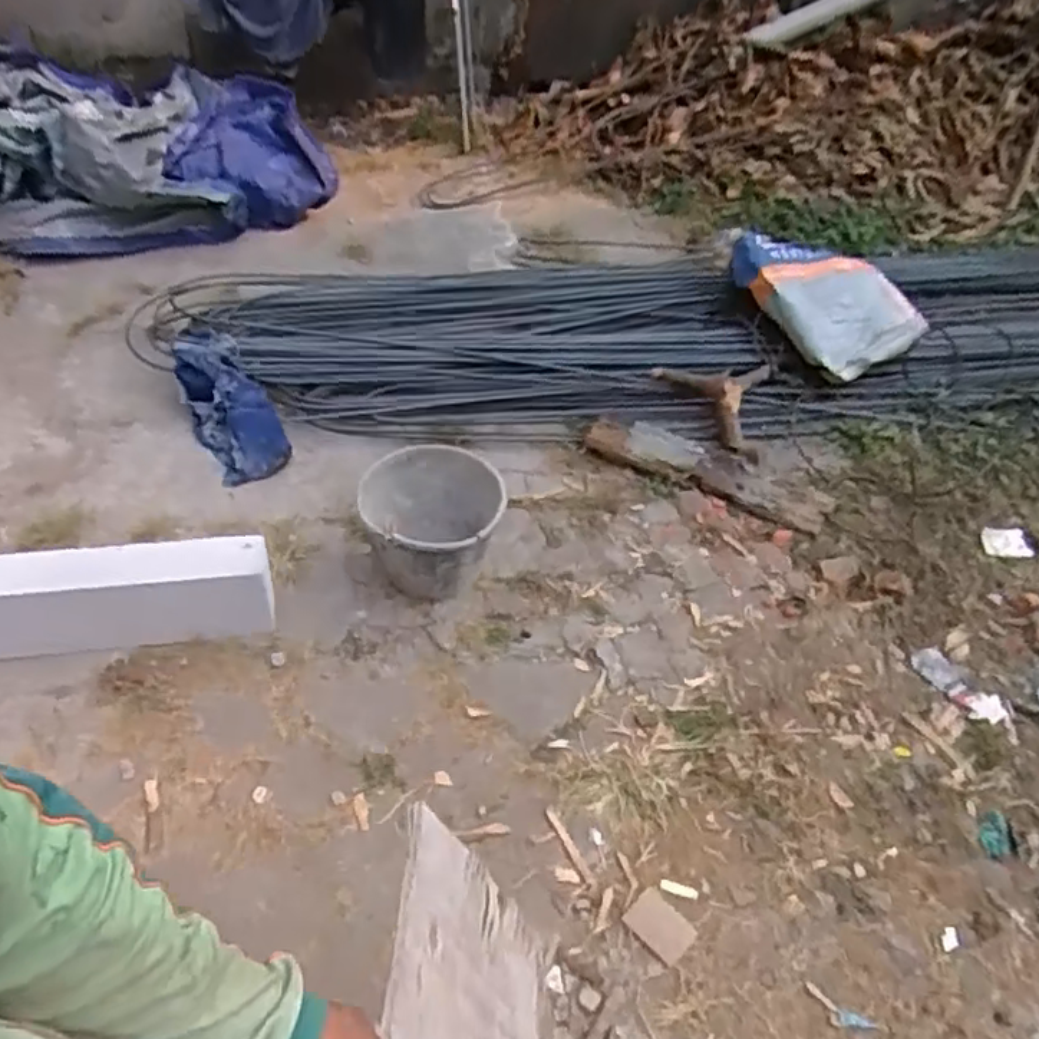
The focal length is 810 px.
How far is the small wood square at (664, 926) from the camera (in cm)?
127.5
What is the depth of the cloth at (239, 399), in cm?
188.6
